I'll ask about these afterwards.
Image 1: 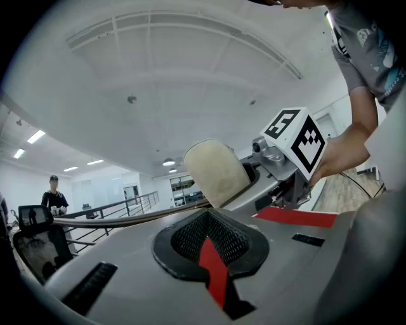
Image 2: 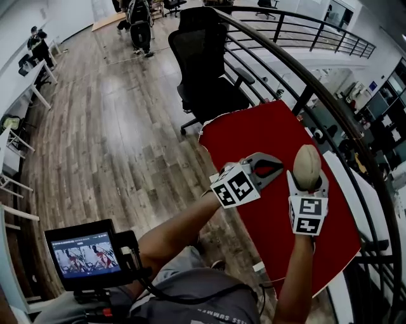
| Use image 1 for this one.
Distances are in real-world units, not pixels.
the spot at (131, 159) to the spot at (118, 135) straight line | 1.33 m |
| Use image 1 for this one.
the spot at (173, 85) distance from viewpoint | 2.18 m |
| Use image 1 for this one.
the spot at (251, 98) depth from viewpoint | 3.29 m |
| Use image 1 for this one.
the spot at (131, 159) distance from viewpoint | 3.44 m |
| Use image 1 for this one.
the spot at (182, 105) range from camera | 3.05 m |
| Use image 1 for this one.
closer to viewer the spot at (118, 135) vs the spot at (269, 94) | the spot at (118, 135) |
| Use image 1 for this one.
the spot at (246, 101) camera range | 3.49 m |
